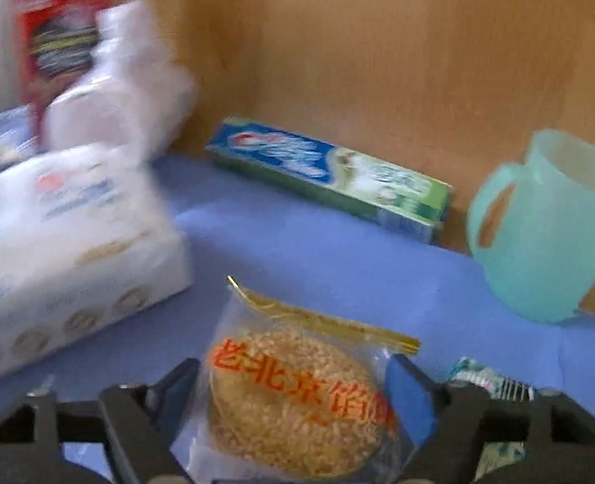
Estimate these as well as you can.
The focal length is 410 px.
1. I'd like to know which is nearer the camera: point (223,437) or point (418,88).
Looks like point (223,437).
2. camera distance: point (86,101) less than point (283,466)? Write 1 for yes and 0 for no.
0
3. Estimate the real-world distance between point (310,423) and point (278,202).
Somewhere around 228 mm.
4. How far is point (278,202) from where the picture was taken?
318 mm.
